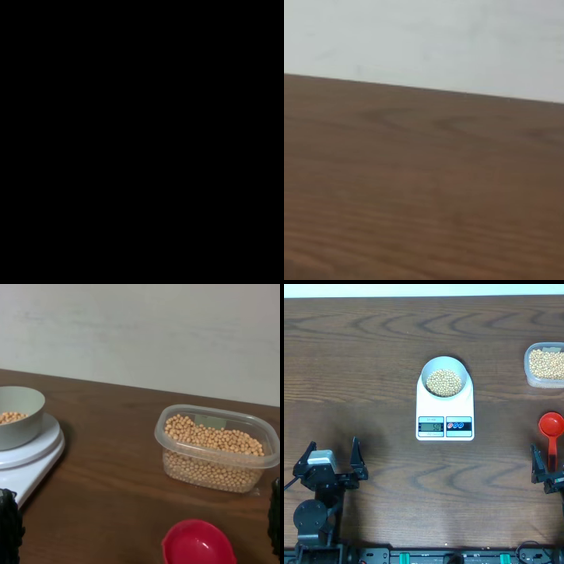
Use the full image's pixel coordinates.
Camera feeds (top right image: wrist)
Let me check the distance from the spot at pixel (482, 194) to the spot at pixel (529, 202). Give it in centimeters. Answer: 4.4 cm.
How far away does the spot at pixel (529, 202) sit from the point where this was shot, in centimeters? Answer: 41.9 cm.
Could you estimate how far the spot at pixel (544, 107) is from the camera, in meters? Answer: 0.619 m.
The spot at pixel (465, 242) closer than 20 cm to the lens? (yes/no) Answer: No.
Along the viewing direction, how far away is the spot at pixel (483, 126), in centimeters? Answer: 54.2 cm.
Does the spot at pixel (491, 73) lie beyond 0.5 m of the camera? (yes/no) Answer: Yes.
